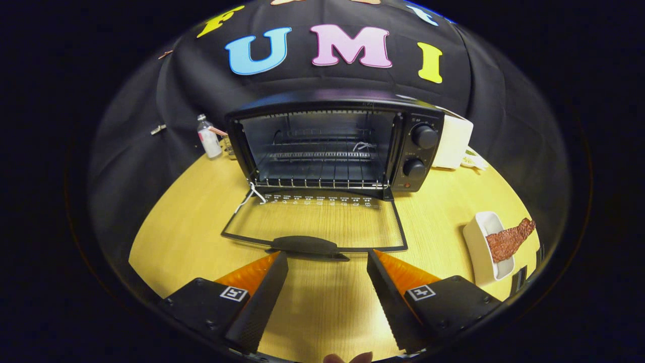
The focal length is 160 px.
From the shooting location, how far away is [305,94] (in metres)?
0.245

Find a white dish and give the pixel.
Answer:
(478, 246)

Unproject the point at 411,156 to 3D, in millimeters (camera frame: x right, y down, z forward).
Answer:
(128, -56, 224)

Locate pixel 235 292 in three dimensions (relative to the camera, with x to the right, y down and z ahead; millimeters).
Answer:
(-51, 67, 63)

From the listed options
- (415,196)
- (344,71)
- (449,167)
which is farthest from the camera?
(344,71)

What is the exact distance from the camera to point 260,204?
28.6 centimetres

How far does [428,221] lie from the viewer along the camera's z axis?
237 millimetres

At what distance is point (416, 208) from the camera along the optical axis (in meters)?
0.263

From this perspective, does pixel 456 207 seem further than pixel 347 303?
Yes

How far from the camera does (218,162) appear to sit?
0.452 metres

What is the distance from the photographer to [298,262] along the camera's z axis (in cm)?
20.0

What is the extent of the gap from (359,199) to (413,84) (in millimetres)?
738

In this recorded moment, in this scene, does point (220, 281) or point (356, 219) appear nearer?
point (220, 281)

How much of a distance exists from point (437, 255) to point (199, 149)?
41.42 inches

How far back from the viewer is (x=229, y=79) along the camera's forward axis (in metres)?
0.481

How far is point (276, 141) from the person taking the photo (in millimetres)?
368

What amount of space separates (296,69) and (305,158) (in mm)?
534

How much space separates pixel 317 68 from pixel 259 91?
10.78 inches
